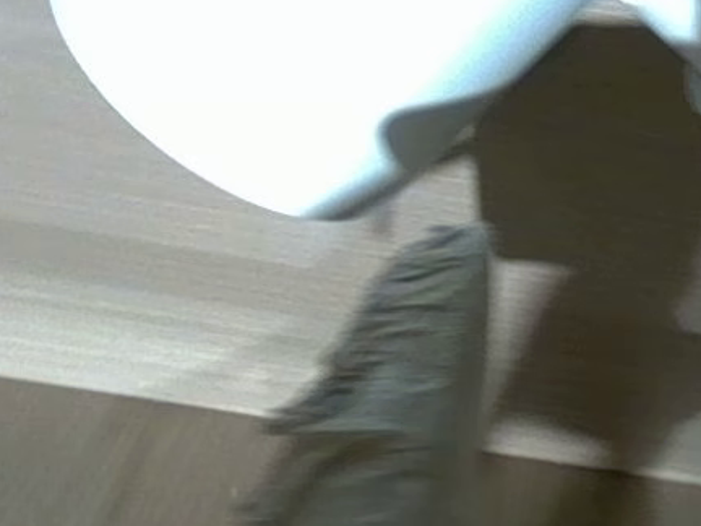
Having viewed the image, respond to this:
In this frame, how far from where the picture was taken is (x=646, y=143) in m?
0.202

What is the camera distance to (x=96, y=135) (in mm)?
232

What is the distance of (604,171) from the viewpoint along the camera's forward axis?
0.208 metres

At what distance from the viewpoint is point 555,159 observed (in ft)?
0.687

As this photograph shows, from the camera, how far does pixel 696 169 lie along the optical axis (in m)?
0.203

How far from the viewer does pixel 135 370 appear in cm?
26.2

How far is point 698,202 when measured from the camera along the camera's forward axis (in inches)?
8.14
